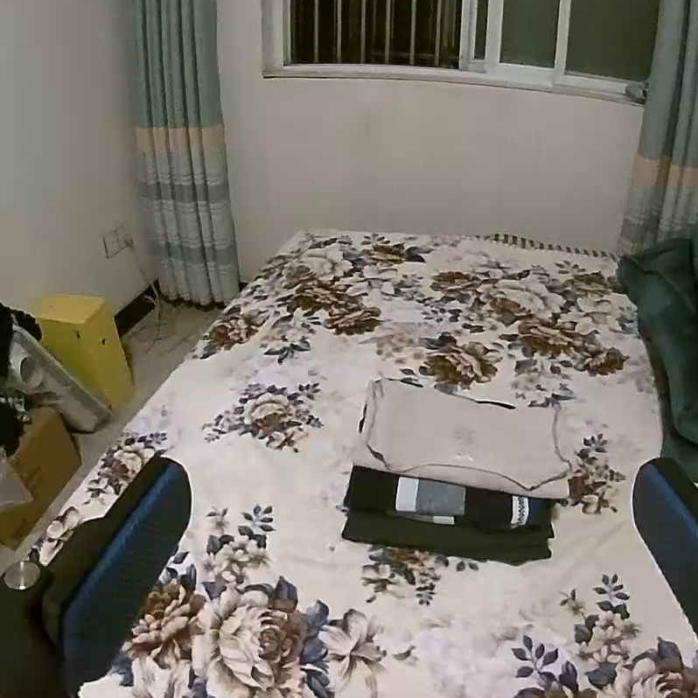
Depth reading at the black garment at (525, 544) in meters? Approx. 0.724 metres
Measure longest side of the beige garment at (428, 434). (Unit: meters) Approx. 0.298 metres
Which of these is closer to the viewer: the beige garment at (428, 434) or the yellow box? The beige garment
